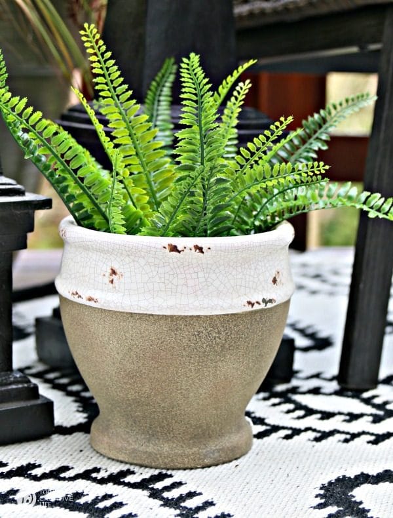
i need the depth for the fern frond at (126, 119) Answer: Around 1.021 m.
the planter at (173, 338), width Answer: Around 0.188 m.
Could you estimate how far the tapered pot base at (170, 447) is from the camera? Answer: Around 1.037 m.
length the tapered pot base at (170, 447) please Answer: Around 0.133 m.
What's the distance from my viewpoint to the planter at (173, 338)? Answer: Around 0.991 m.
